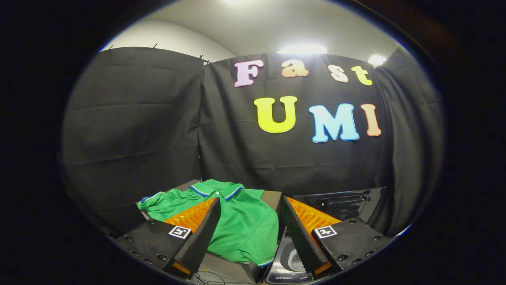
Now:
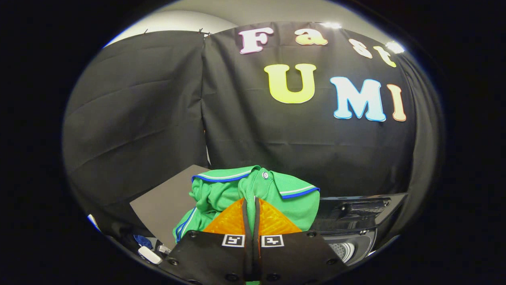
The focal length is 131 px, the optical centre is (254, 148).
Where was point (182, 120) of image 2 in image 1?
[181, 144]
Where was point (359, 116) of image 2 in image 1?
[334, 138]
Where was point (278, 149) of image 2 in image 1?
[265, 172]
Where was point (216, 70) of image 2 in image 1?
[212, 101]
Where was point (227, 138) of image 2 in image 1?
[219, 163]
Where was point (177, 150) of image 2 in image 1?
[174, 171]
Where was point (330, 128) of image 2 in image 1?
[310, 152]
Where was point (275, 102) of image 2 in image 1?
[262, 132]
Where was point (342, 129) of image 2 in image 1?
[320, 151]
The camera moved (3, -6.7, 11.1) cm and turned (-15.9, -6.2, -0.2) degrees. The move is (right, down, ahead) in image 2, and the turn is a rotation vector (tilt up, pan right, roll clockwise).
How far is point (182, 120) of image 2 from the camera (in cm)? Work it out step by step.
Match in image 1: (181, 144)
Lens distortion: too large to triangulate
Depth by eye: about 76.2 cm
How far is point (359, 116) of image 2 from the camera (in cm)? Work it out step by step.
Match in image 1: (334, 138)
Lens distortion: too large to triangulate
Depth by eye: about 57.2 cm
